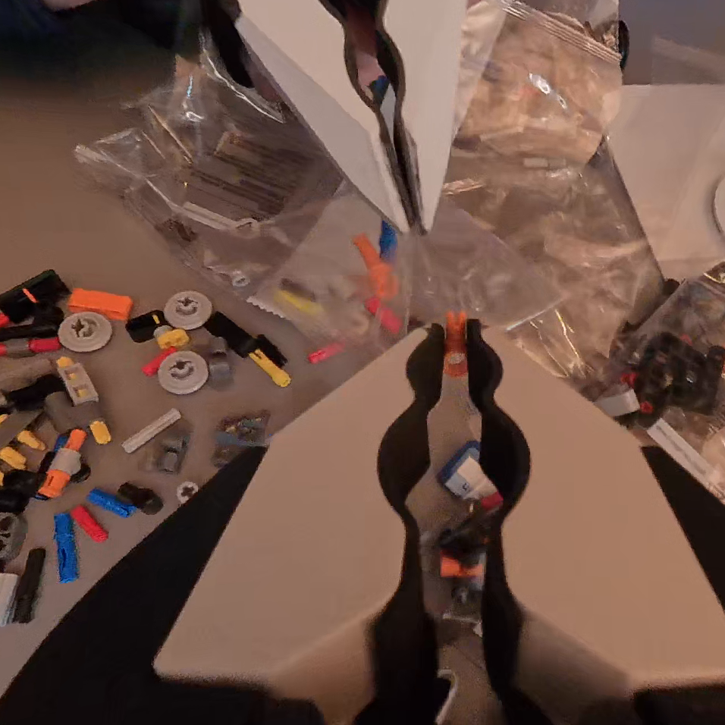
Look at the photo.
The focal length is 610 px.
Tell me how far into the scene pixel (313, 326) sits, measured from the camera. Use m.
~0.263 meters.
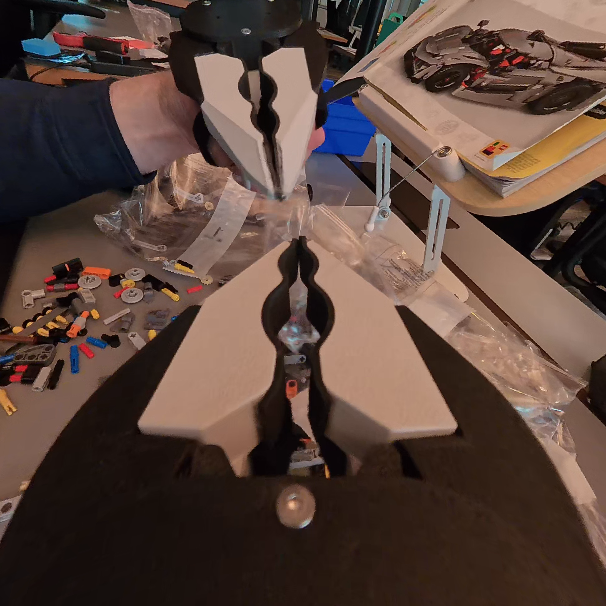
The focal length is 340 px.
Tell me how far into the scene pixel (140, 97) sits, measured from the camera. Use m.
~0.258 meters.
